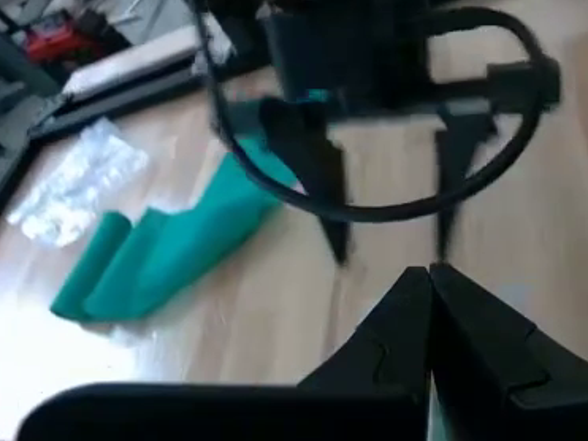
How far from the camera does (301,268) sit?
1.290 feet

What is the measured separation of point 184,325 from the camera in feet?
1.39

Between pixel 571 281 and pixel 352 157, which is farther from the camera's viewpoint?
pixel 352 157

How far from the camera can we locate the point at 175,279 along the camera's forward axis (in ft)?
1.44

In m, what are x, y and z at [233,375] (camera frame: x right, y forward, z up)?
(-0.040, 0.371, -0.107)

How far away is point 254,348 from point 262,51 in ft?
1.15

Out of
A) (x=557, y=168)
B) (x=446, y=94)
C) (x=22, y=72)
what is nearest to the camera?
(x=446, y=94)

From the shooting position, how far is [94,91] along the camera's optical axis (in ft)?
2.50

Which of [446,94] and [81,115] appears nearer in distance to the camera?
[446,94]

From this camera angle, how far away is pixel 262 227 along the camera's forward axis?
443 millimetres

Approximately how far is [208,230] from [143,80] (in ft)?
1.20

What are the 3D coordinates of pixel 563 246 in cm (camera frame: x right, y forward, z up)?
(16.3, 29.1, -1.6)

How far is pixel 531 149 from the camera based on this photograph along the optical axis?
1.122 feet

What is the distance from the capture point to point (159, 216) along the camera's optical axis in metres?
0.49

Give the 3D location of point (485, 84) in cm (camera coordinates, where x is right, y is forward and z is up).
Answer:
(8.7, 22.3, 6.2)

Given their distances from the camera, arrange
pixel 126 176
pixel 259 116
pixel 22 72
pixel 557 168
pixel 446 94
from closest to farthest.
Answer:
pixel 446 94
pixel 259 116
pixel 557 168
pixel 126 176
pixel 22 72

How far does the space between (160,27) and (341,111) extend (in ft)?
10.22

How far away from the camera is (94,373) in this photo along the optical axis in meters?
0.45

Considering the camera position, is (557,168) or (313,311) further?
(313,311)

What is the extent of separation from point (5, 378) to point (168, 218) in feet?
0.66

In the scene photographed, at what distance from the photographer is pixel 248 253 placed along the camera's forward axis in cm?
43.4

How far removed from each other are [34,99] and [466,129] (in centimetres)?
287.6

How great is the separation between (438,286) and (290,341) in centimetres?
28.0
